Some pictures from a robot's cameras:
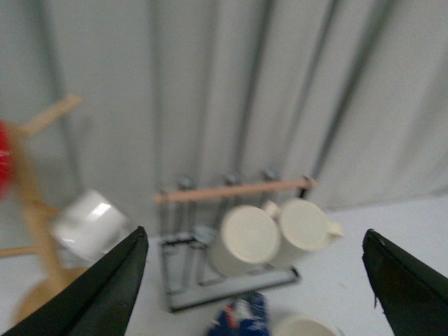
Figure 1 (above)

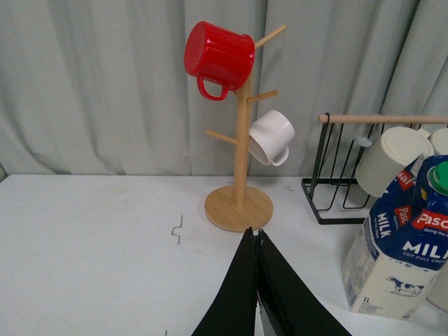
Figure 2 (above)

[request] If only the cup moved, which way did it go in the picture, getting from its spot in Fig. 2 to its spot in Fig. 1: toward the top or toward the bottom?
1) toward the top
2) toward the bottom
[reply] 2) toward the bottom
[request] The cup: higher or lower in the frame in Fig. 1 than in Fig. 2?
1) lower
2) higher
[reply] 1) lower
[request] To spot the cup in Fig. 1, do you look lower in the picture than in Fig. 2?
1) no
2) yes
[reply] 2) yes
